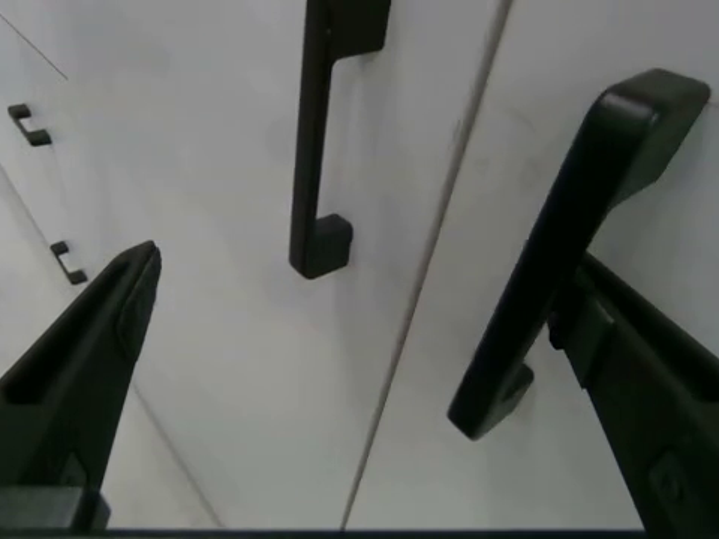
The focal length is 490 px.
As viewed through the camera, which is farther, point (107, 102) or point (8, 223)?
point (8, 223)

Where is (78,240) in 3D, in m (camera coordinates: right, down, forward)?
(-0.379, -0.039, 0.624)

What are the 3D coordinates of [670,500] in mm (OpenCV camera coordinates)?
(47, 35, 79)

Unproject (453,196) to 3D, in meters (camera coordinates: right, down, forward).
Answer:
(0.024, -0.019, 0.129)

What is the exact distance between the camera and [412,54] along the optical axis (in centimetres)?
12.2

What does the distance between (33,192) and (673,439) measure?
0.982 m

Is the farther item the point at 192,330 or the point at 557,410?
the point at 192,330

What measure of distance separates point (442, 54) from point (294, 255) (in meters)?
0.082

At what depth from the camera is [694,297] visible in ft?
0.327

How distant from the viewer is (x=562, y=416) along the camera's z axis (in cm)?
13.2

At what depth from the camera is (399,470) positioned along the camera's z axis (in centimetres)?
19.8

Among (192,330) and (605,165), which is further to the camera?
(192,330)

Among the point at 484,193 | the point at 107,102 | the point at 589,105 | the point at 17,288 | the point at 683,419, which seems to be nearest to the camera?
the point at 683,419

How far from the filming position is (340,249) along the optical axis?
0.561ft

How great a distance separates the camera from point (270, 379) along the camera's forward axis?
0.266 meters

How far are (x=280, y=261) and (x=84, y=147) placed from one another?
0.310 meters

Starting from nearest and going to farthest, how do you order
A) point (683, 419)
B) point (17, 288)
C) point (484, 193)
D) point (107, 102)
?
point (683, 419), point (484, 193), point (107, 102), point (17, 288)

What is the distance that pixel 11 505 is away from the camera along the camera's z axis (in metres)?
0.056

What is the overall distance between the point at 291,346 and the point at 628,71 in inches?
6.95

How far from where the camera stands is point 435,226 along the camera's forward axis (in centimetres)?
14.0

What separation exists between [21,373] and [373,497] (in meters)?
0.181

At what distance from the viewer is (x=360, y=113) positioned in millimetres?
144

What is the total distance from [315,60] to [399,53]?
0.86 inches
